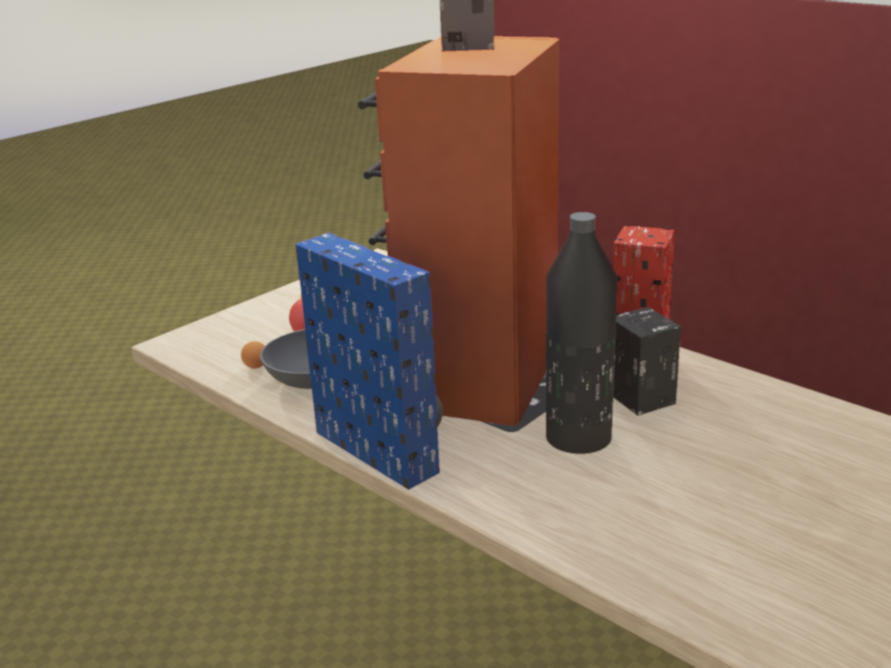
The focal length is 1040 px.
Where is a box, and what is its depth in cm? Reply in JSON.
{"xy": [370, 356], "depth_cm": 125.5}
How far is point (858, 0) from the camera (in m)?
4.369
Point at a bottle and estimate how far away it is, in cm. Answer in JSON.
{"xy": [580, 342], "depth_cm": 127.9}
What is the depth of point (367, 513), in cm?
238.5
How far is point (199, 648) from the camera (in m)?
2.009
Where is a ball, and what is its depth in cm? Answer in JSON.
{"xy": [251, 354], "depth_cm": 157.8}
